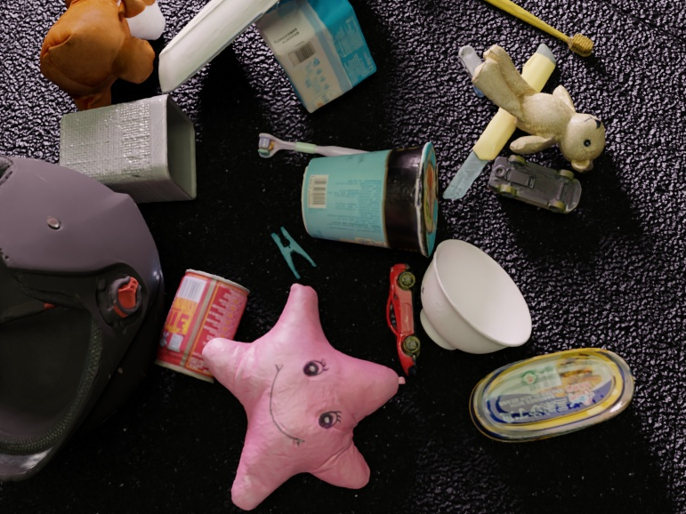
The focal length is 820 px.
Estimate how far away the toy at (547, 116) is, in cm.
82.1
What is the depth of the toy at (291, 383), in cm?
75.1
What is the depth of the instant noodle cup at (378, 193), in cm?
79.6
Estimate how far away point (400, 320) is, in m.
0.764
